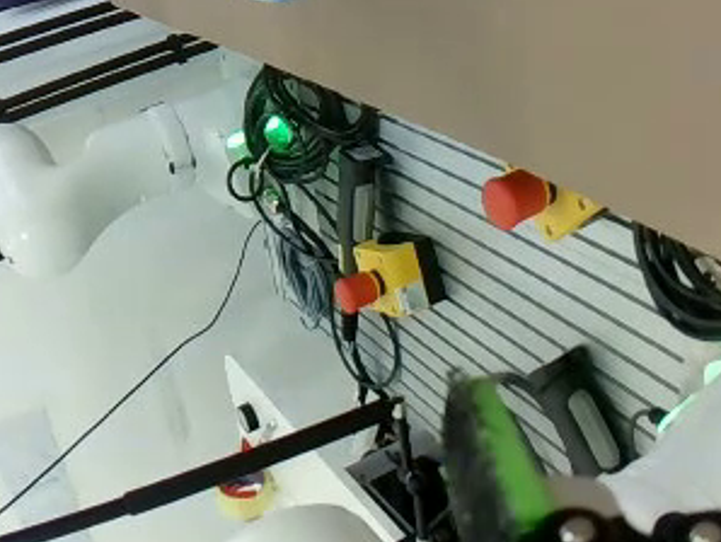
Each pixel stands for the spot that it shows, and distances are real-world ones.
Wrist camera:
spatial distance the spot at (x=335, y=107) to the spot at (x=577, y=131):
55 centimetres
measured depth of the spot at (x=214, y=410):
189 centimetres
est. distance the spot at (x=518, y=163) to the spot at (x=214, y=410):
150 centimetres
the spot at (x=281, y=173) depth (from camera):
104 centimetres
which nearer the spot at (x=434, y=143) vs the spot at (x=577, y=131):
the spot at (x=577, y=131)
